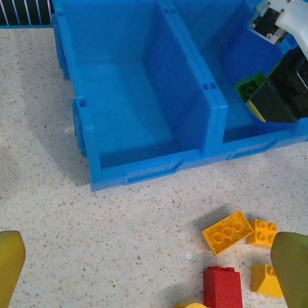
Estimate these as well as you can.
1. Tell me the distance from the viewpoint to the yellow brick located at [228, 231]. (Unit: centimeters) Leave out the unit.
32.1
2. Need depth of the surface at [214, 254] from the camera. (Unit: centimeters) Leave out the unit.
30.0
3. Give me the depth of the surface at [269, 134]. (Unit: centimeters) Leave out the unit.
36.2
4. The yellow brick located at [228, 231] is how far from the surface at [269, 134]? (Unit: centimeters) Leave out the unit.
15.0
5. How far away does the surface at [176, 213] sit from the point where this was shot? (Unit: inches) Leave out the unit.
13.1
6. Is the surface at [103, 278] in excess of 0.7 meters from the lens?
no
